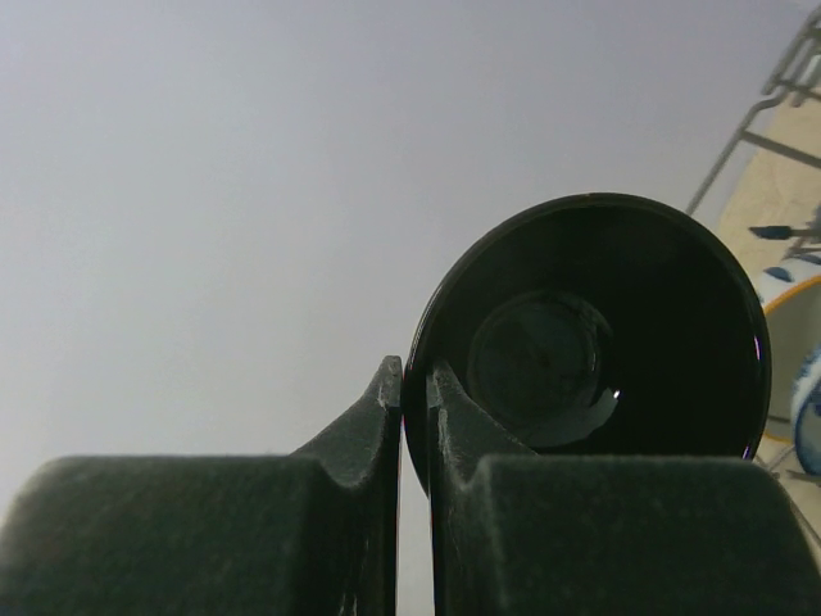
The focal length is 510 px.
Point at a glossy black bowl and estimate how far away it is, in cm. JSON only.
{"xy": [599, 324], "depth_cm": 18.4}
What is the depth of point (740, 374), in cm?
15.5
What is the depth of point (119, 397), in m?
0.583
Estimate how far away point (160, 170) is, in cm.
48.8
